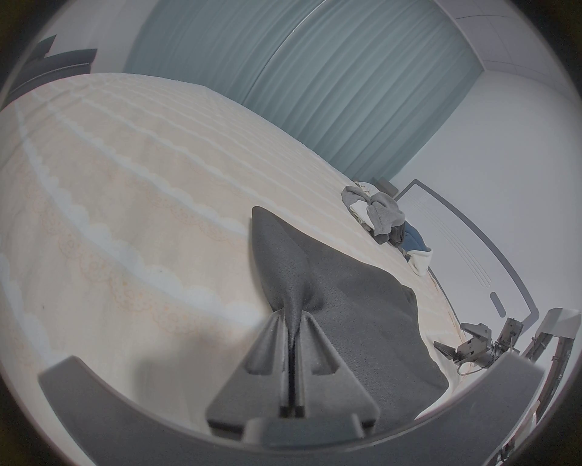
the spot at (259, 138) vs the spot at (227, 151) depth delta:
18.6 cm.
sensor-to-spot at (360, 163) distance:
148.6 cm.
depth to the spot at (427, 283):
59.4 cm.
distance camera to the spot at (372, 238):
41.9 cm.
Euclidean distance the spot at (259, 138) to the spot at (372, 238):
44.7 cm.
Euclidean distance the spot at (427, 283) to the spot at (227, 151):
93.4 cm.
